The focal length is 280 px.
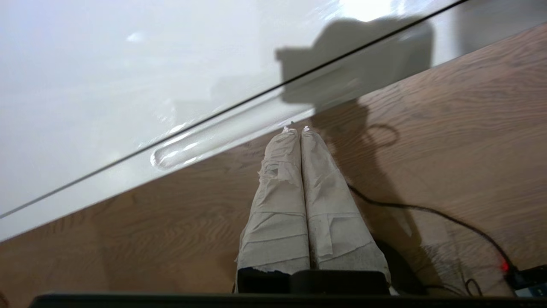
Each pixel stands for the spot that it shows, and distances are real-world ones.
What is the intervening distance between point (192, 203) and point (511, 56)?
0.942 metres

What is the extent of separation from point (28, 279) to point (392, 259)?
5.789 feet

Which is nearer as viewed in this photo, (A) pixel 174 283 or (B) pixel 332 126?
(B) pixel 332 126

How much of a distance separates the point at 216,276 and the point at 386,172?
0.726 meters

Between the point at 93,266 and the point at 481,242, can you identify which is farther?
the point at 93,266

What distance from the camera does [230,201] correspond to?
0.891m

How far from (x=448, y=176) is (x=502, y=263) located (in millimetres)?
282

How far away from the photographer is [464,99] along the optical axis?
625 mm

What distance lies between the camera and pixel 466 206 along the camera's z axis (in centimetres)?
69.6

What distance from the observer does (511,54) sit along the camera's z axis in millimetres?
576

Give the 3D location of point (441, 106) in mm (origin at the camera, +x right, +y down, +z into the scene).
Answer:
(389, -109, 642)

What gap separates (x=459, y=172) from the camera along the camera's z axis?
67.6 centimetres

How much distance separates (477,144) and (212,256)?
0.882 m

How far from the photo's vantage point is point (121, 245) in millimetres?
1105

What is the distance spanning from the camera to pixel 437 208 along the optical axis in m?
0.718

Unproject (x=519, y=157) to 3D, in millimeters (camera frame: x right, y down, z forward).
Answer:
(566, 11, 630)

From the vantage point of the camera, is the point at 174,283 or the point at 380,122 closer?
the point at 380,122

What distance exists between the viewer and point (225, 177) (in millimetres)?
866

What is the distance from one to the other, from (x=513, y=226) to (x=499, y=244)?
59 mm

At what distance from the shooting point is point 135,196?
3.269 ft

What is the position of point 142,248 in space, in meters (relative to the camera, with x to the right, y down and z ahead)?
(-0.527, 0.380, 1.077)
